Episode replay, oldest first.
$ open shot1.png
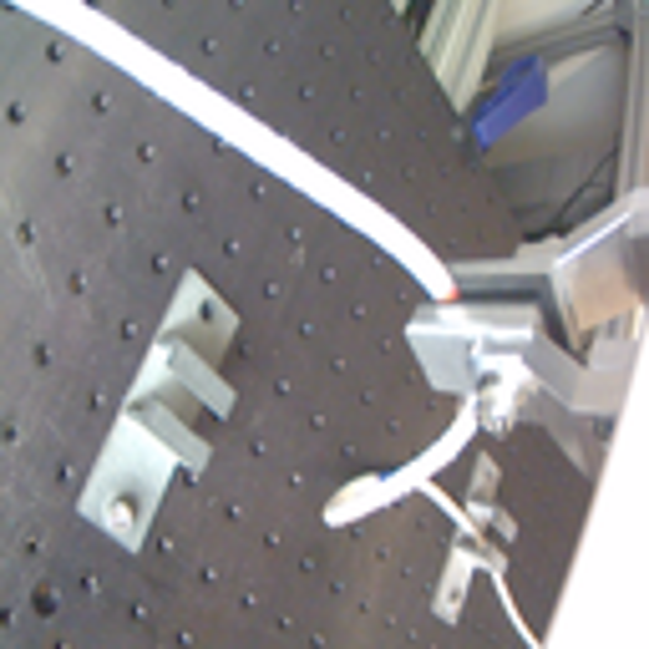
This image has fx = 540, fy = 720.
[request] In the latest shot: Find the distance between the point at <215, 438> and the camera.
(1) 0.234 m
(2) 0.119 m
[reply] 1
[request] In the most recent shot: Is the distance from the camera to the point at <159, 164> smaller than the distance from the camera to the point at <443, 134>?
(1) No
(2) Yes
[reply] 2
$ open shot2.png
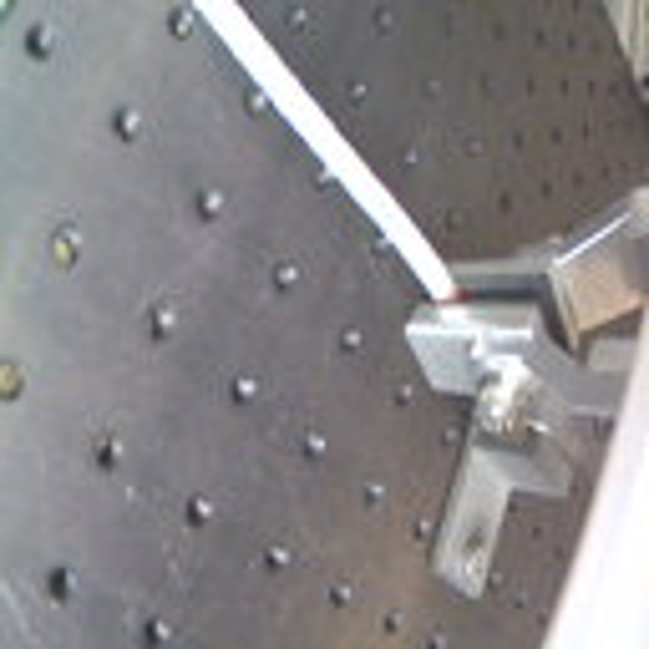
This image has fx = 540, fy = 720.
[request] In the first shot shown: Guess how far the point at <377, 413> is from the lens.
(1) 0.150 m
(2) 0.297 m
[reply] 2
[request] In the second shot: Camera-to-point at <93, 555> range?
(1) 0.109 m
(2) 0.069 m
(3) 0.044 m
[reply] 1
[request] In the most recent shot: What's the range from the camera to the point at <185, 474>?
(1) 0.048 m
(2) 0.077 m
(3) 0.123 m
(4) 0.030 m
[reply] 3
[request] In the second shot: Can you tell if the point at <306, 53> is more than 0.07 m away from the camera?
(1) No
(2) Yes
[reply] 2
